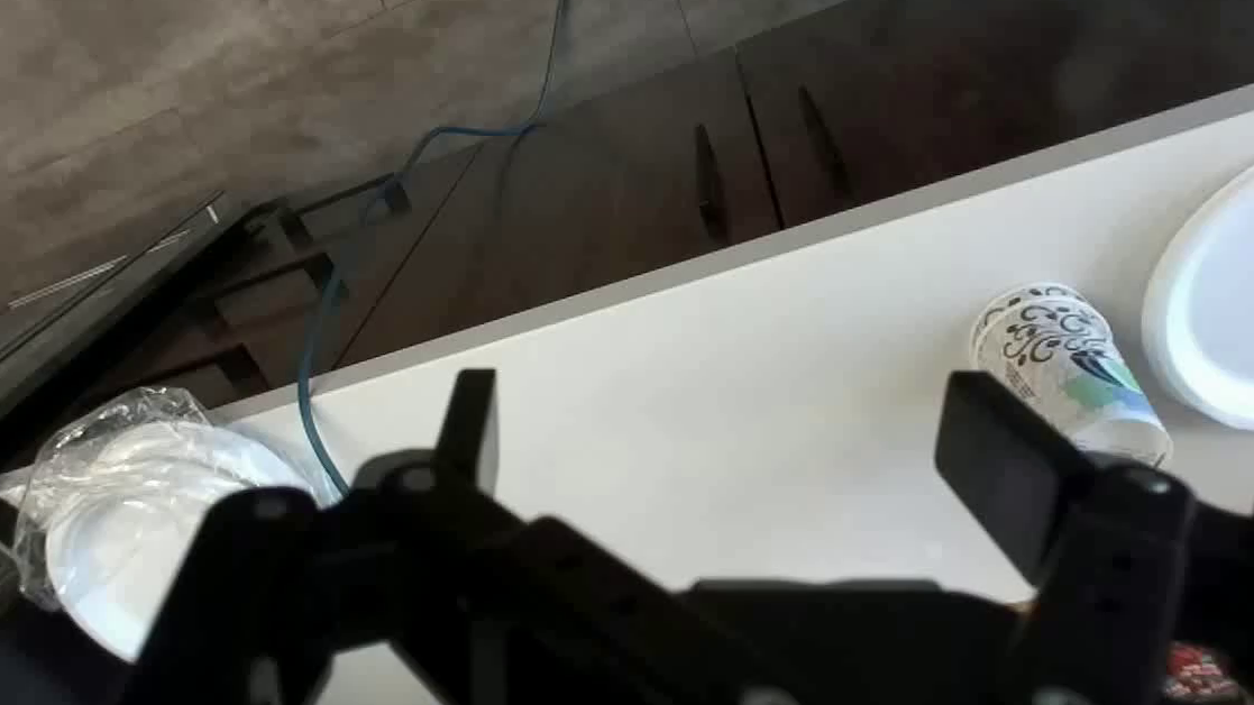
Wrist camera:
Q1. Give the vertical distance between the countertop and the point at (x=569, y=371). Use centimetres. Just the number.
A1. 0

